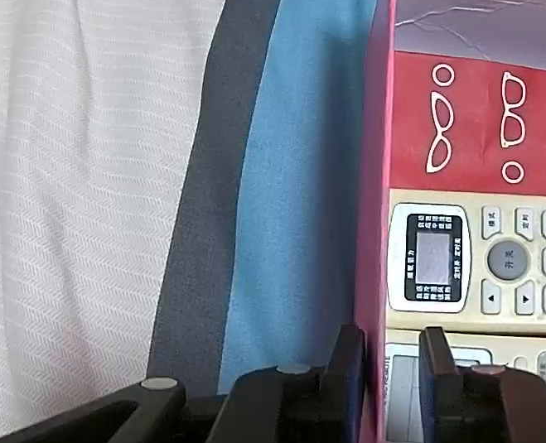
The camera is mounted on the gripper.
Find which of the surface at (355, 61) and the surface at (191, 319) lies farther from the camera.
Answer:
the surface at (355, 61)
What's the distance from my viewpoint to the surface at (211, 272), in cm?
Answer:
25.3 cm
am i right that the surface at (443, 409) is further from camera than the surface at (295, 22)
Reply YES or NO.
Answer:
NO
